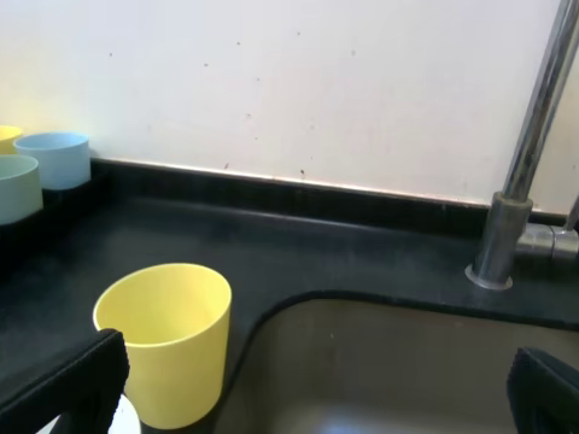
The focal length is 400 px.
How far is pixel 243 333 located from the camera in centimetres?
33.4

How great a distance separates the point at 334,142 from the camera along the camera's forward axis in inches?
18.98

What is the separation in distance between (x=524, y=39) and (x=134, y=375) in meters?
0.463

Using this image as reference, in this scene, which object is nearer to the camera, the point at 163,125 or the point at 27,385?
the point at 27,385

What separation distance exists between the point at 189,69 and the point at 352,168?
0.229 m

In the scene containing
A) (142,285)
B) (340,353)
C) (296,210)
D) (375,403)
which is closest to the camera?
(142,285)

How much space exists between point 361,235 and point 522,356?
0.402 m

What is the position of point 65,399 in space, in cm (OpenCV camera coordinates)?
(-4.2, 3.5, 7.7)

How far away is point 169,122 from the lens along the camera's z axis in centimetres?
51.5

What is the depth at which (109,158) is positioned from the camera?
0.556 metres

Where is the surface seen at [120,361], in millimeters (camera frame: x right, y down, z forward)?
(-40, 35, 97)

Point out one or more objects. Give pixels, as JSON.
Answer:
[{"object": "yellow cup", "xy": [165, 340]}]

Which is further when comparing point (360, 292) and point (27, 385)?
point (360, 292)

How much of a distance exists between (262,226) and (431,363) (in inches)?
9.98

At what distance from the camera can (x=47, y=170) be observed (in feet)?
1.548

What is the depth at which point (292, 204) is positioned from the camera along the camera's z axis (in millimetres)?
515

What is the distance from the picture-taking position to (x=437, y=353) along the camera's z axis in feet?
1.192

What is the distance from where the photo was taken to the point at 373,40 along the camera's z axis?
1.392ft
